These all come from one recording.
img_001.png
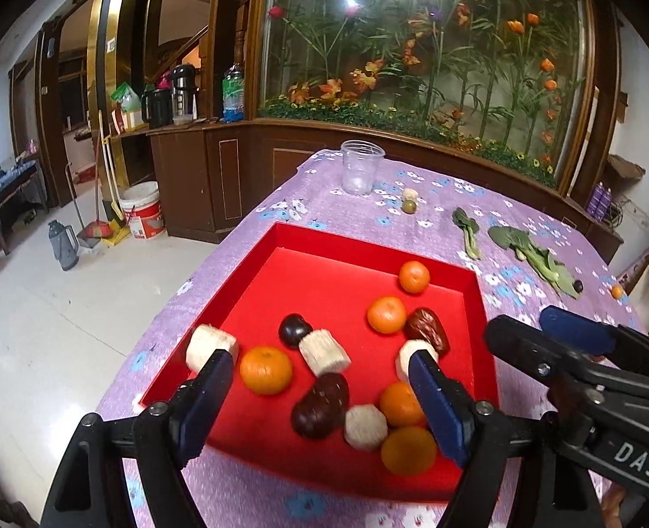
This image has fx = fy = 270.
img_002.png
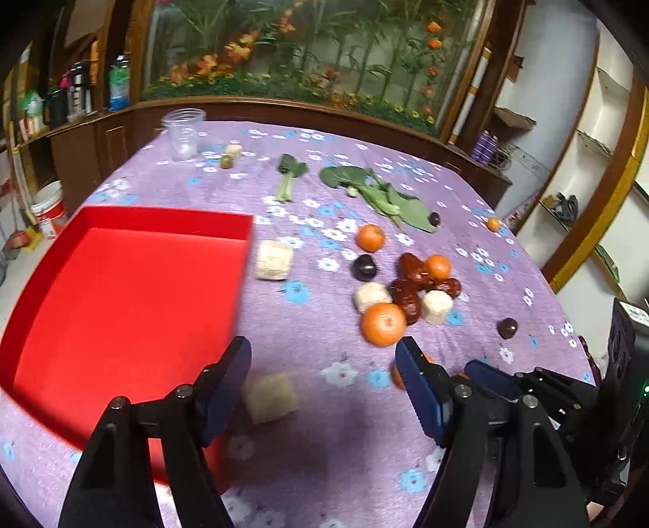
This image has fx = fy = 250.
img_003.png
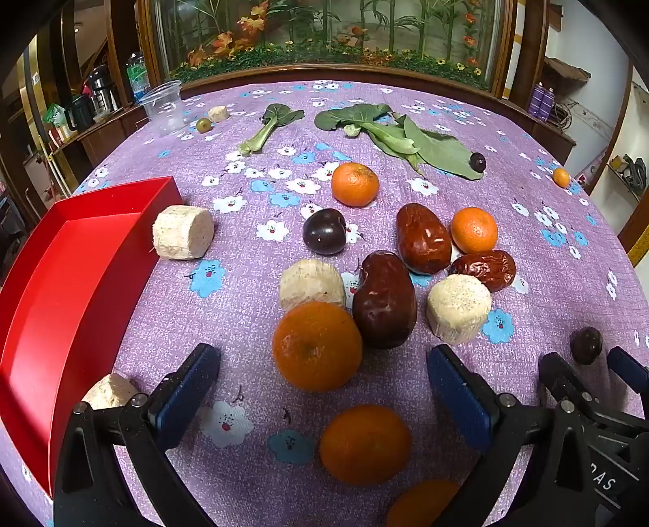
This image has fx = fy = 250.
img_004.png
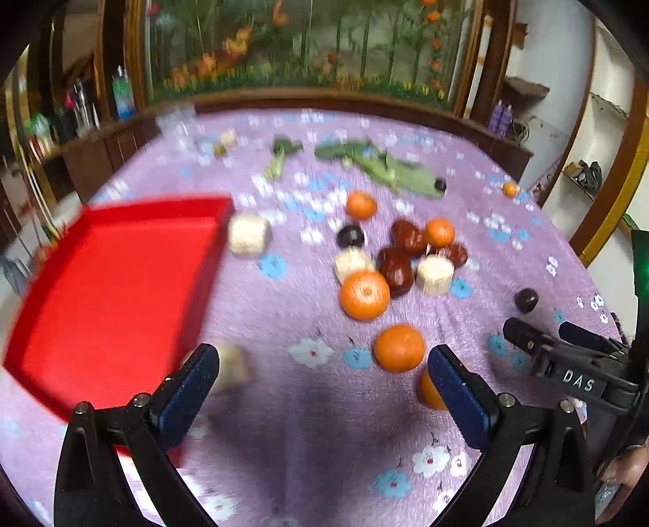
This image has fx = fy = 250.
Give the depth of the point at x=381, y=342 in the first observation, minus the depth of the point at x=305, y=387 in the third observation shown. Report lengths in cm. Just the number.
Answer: 13.1
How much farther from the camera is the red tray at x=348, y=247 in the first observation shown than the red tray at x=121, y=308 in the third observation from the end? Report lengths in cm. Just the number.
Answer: 12.8
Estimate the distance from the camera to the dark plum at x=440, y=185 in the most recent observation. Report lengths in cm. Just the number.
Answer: 33.0
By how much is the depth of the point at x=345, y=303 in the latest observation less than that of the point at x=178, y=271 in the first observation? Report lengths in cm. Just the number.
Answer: 116.8
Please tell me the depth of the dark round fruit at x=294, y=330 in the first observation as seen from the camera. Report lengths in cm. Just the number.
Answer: 19.8
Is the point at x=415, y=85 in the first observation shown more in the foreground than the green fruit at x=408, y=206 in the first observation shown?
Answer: no
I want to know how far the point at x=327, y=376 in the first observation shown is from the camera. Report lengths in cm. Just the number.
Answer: 16.6
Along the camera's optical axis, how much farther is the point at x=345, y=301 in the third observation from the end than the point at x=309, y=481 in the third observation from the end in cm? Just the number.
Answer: 11.3
